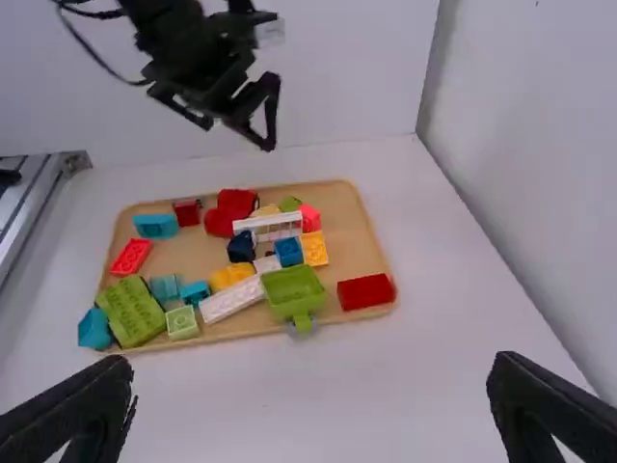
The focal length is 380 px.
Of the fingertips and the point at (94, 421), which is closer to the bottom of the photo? The point at (94, 421).
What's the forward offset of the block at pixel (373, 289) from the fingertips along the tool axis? 31.9 centimetres.
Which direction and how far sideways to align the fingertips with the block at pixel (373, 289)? Right by 7.6 centimetres.
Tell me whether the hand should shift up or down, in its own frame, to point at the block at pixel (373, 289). Down.
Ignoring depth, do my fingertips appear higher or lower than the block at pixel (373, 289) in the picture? Lower.
